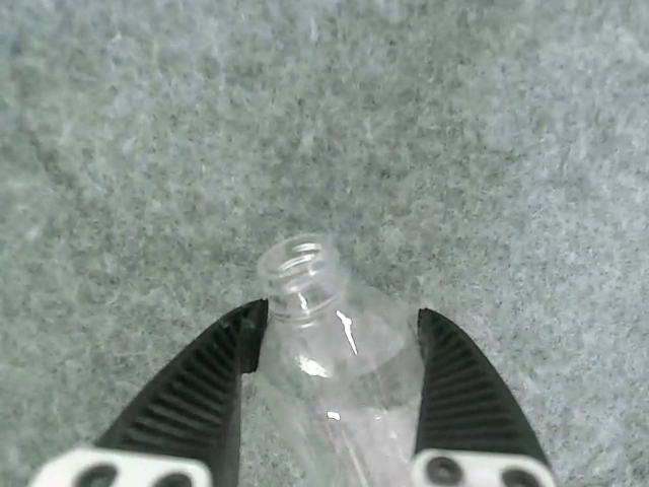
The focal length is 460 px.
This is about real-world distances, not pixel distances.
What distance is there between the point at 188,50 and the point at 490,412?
0.12m

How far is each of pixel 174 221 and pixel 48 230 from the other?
0.03 meters

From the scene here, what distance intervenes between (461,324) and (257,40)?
0.11 m

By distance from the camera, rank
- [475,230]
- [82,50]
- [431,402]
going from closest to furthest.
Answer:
[431,402], [82,50], [475,230]

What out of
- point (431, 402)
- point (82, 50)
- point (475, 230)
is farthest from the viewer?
point (475, 230)

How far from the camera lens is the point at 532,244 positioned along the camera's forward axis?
162 millimetres

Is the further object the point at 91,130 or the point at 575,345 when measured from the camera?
the point at 575,345

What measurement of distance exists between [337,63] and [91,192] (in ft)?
0.26

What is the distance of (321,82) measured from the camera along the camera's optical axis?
13.8 centimetres

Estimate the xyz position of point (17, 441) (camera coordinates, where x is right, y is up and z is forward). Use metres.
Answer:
(-0.094, -0.058, 0.135)

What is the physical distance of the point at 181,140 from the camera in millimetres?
132

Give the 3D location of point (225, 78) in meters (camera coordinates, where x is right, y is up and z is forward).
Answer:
(-0.031, 0.048, 0.132)

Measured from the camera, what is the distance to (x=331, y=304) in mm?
138

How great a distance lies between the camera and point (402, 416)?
146mm

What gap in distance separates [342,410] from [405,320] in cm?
3.5

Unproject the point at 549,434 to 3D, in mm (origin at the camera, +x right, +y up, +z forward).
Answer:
(82, -72, 175)

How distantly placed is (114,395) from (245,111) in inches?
3.71

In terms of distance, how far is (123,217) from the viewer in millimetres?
132

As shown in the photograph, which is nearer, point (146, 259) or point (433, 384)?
point (433, 384)

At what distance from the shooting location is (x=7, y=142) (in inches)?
4.81

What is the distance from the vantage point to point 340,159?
142 millimetres

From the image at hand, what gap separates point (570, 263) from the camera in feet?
0.55

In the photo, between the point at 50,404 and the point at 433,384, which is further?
the point at 50,404
